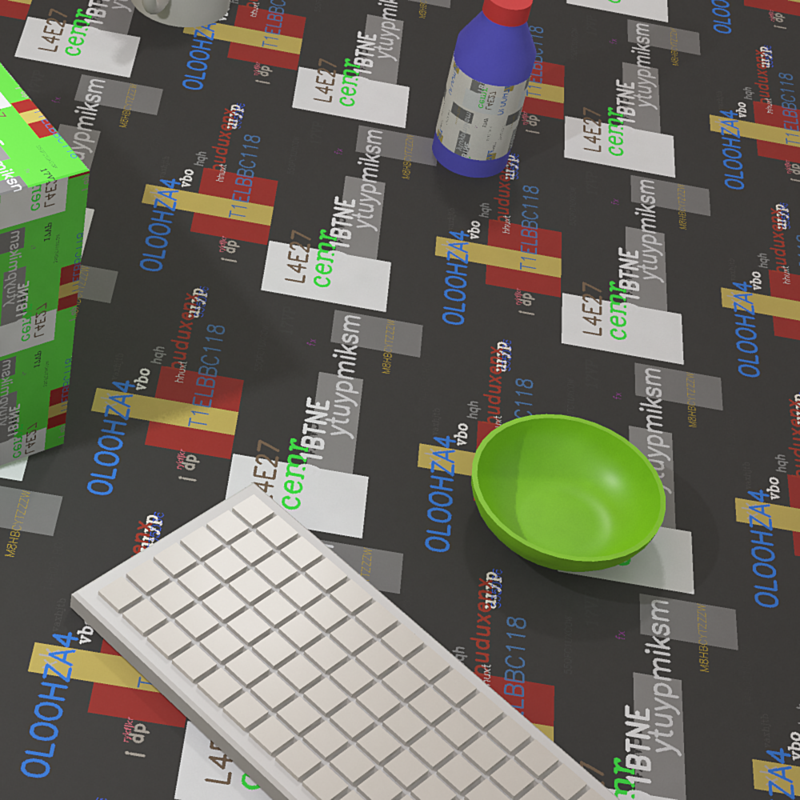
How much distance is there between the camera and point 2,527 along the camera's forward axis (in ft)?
3.735

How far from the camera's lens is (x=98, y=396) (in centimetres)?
122.0

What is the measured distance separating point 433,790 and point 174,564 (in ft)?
0.611

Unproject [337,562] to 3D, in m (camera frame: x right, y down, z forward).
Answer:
(-0.034, 0.087, 1.144)

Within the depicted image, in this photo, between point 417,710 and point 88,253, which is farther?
point 88,253

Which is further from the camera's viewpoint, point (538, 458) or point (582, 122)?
point (582, 122)

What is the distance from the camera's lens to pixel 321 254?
4.401ft

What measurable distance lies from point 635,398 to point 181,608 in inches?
13.48

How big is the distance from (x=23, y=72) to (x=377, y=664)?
0.536 metres

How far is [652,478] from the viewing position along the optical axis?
120.8 centimetres

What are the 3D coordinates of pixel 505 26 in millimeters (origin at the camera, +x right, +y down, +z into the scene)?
(67, -237, 1355)

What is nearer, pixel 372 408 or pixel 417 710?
pixel 417 710

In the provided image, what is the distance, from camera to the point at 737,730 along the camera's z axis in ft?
3.704

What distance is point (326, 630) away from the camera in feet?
3.631

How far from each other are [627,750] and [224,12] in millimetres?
650

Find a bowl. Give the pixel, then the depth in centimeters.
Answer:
(566, 492), 122.6 centimeters

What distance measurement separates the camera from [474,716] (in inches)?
42.64

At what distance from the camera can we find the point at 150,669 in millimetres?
1075
